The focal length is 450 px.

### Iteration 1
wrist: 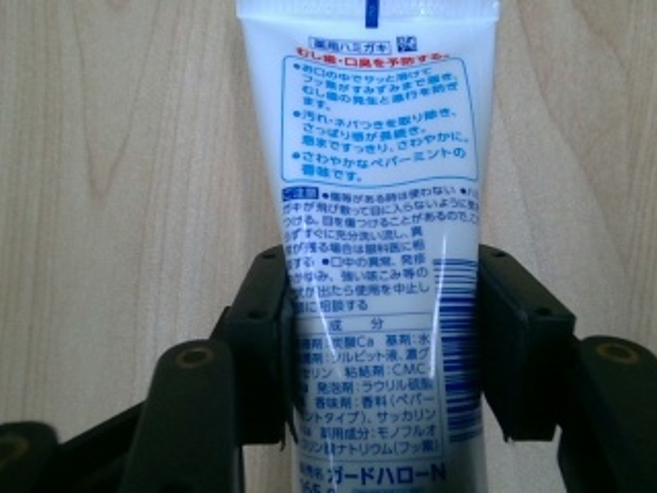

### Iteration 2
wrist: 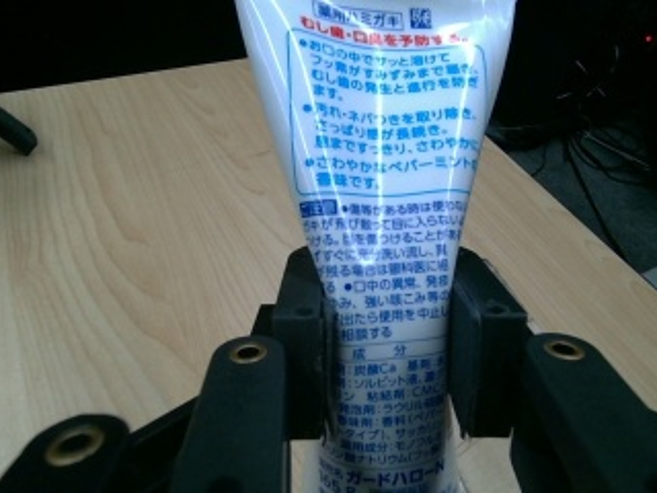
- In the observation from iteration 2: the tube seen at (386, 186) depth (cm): 7.9
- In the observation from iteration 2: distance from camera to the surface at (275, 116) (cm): 7.9
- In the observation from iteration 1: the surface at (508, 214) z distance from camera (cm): 11.2
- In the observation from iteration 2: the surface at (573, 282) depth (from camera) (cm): 34.1
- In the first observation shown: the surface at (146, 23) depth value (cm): 11.6
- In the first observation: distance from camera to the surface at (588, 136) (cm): 11.3
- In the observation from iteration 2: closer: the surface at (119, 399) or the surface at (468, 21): surface at (468, 21)
